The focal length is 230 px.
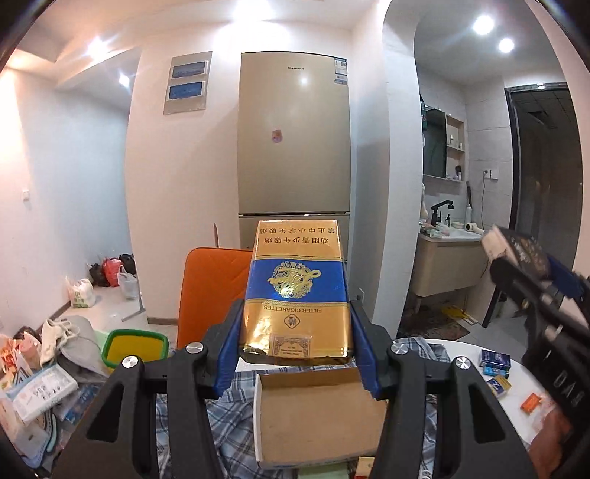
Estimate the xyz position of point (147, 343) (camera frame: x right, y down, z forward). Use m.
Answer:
(-0.297, 0.208, 0.353)

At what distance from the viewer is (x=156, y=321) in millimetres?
1585

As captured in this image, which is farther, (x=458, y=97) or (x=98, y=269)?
(x=98, y=269)

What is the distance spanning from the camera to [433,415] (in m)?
0.257

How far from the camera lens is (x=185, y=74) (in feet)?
3.807

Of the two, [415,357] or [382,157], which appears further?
[382,157]

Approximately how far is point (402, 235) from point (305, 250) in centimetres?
124.3

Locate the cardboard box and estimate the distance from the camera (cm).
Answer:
(318, 417), 29.7 cm

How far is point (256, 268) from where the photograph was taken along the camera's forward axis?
0.117 metres

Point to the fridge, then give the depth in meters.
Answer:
[294,135], 0.932 meters

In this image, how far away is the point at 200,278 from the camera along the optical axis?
656mm

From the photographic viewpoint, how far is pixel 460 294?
1.764 m

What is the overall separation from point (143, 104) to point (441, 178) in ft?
7.829

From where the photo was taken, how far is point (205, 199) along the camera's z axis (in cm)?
142.2

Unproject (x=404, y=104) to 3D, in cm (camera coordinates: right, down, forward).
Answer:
(61.9, -77.4, 102.2)

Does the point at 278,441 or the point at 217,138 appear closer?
the point at 278,441

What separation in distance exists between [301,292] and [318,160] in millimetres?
954

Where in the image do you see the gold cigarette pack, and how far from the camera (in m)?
(295, 291), 0.108 m

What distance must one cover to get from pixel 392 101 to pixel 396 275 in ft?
3.346

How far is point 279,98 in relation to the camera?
87.9cm
